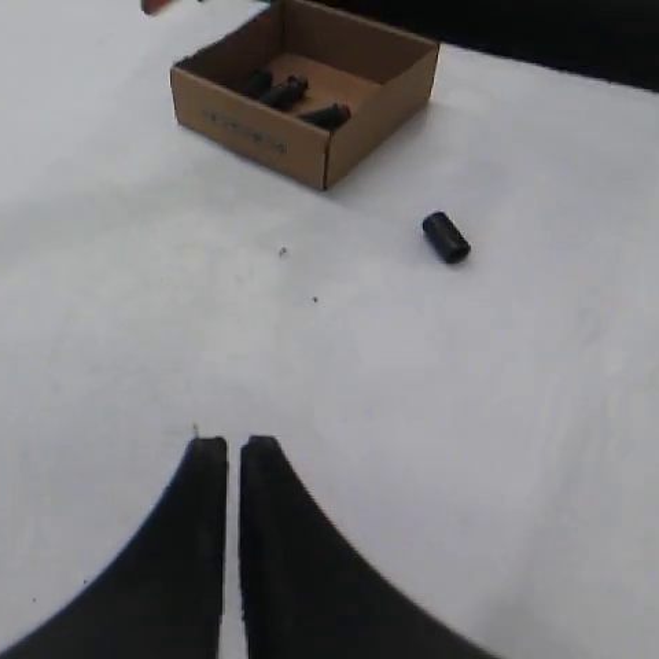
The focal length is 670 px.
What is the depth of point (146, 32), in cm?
65.5
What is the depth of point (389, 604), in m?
0.074
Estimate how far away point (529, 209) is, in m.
0.466
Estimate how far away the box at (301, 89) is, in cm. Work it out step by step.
True span ≈ 17.2 cm
Edges: (197, 52), (403, 125)
Span in the image = √((403 − 197)² + (125 − 52)²) = 219 px
Distance from the camera = focal length × true span / span in the image = 670 × 17.2 / 219 = 52.6 cm
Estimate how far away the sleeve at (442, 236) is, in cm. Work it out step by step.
True span ≈ 3.6 cm
Edges: (428, 216), (460, 261)
Span in the image = √((460 − 428)² + (261 − 216)²) = 55 px
Distance from the camera = focal length × true span / span in the image = 670 × 3.6 / 55 = 43.9 cm
